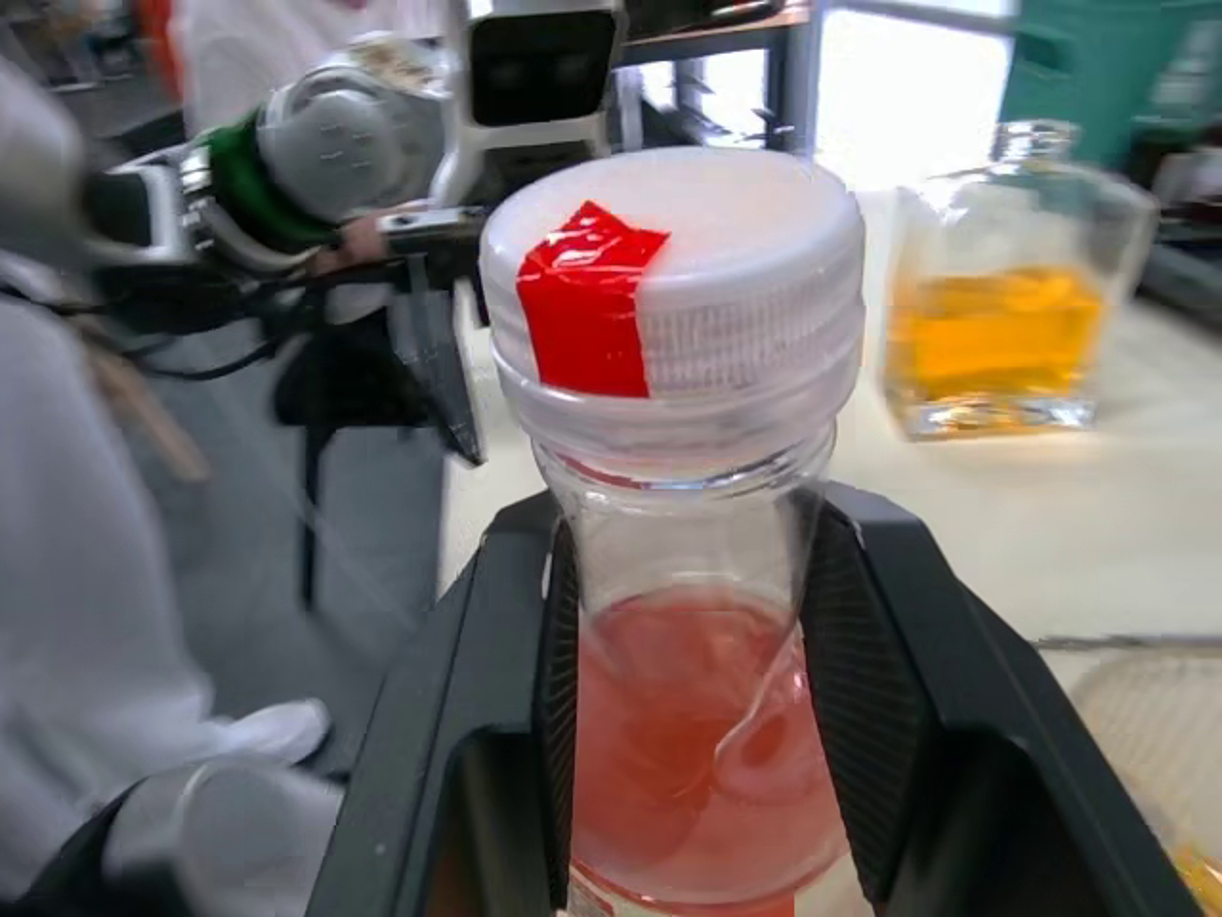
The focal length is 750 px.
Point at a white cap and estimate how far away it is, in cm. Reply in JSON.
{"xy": [749, 297], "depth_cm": 6.2}
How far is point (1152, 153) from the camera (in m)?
0.472
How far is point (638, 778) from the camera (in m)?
0.097
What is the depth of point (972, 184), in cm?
33.2
